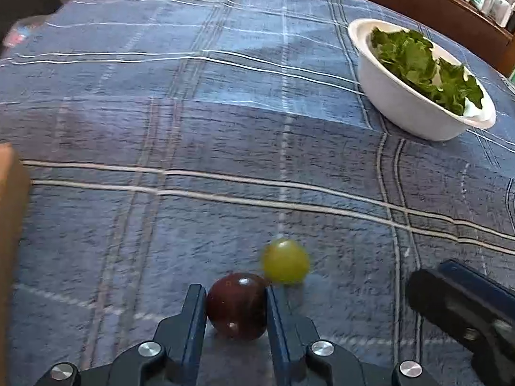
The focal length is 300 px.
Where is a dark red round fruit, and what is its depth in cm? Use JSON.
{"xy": [237, 307], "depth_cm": 11.5}
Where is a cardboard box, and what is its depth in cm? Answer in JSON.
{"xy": [6, 209], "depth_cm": 12.8}
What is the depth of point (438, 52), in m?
0.22
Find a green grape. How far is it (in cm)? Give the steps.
Position in the image: (286, 261)
Edges: (261, 261), (310, 261)
Size in the image = 310 - 261 = 49 px
Real size ~ 2.4 cm
Distance = focal length * real size / size in the image = 300 * 2.4 / 49 = 14.7 cm
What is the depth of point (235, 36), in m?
0.26
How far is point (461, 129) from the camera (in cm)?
17.6
